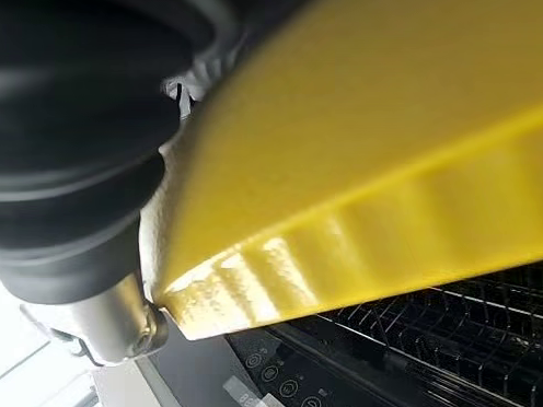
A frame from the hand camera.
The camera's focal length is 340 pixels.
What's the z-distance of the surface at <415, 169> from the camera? Approximately 0.045 m.
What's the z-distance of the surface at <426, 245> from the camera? Approximately 0.056 m.
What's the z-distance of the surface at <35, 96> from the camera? Approximately 0.044 m.
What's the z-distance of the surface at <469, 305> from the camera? Approximately 0.363 m.
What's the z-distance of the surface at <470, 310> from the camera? Approximately 0.360 m.
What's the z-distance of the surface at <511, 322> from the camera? Approximately 0.333 m.
